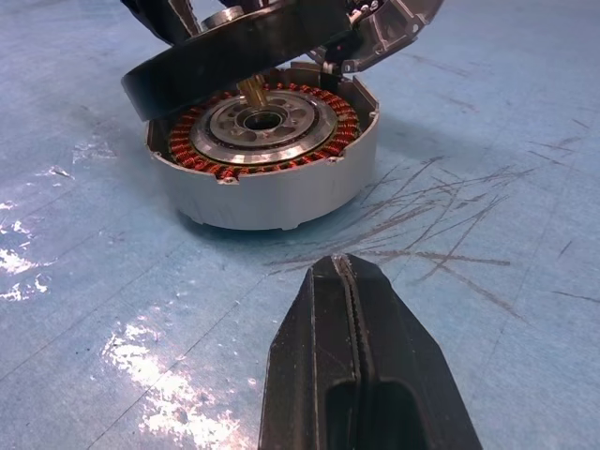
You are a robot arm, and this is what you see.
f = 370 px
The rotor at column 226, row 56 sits 4.2 inches from the camera.
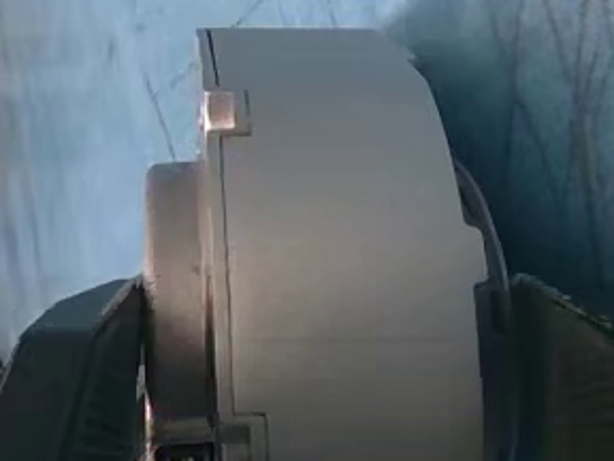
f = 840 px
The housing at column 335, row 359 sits 3.5 inches from the camera.
